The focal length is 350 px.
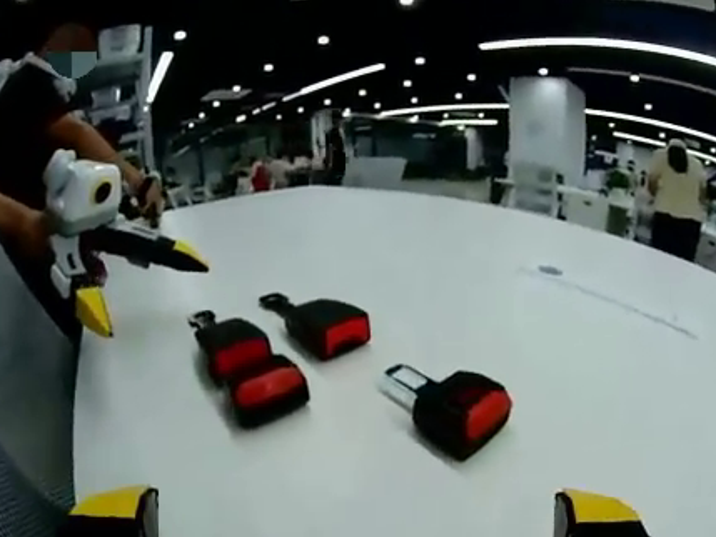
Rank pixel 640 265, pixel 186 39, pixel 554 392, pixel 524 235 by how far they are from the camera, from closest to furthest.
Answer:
pixel 554 392 → pixel 640 265 → pixel 524 235 → pixel 186 39

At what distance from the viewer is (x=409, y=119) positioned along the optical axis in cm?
615.1

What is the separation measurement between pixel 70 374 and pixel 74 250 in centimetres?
13.3

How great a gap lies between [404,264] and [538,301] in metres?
0.21

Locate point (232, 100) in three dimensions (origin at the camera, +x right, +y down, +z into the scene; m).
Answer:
(-2.280, -3.255, 5.889)

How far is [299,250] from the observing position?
2.039ft

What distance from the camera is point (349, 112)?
6264 mm

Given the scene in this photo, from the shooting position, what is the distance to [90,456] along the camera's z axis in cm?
16.4

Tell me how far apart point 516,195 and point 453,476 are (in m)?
3.67

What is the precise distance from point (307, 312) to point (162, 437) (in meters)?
0.16

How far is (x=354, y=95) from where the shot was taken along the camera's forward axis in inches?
244.37

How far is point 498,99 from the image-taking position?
5.33 meters

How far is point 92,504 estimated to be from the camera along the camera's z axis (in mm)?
67

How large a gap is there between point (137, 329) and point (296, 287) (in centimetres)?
20.5

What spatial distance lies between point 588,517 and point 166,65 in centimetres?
612.8

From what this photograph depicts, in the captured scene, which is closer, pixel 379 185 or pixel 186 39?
pixel 379 185

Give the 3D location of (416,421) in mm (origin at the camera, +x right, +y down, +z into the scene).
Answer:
(37, 93, 202)

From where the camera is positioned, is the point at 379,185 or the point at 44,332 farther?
the point at 379,185

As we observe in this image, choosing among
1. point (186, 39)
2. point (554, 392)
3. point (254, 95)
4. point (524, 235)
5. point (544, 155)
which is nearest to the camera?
point (554, 392)

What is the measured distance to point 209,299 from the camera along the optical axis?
0.42 metres

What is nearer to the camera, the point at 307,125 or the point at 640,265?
the point at 640,265

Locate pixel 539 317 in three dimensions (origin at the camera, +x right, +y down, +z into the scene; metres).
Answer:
(0.204, 0.049, 0.358)

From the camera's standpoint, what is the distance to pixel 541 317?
35.7 cm
